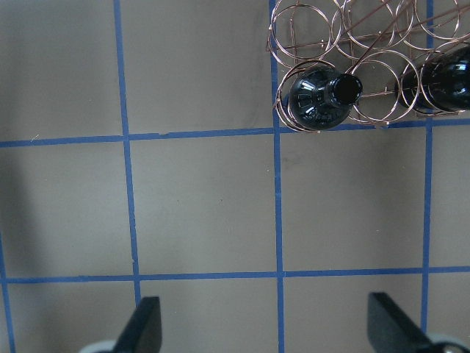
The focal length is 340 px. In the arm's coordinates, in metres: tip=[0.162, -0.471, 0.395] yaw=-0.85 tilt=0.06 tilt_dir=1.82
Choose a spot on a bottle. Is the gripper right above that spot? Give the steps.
Bottle: at (320, 99)
Going straight down, the gripper lands at: (258, 196)
Error right in the image ≈ 0.065 m
Error up in the image ≈ 0.125 m
Image right, in the arm's axes = (cos(yaw), sin(yaw)) = (cos(-0.85), sin(-0.85)) = (0.660, -0.751)
Image up, in the arm's axes = (-sin(yaw), cos(yaw)) = (0.751, 0.660)
Move = error right × image right + error up × image up = 0.065 × (0.660, -0.751) + 0.125 × (0.751, 0.660) = (0.137, 0.034) m
New position = tip + move = (0.162, -0.471) + (0.137, 0.034) = (0.299, -0.437) m
Distance to move = √(0.137² + 0.034²) = 0.141 m
Lined up (within 0.02 m)? 0.141 ≥ 0.02, so no
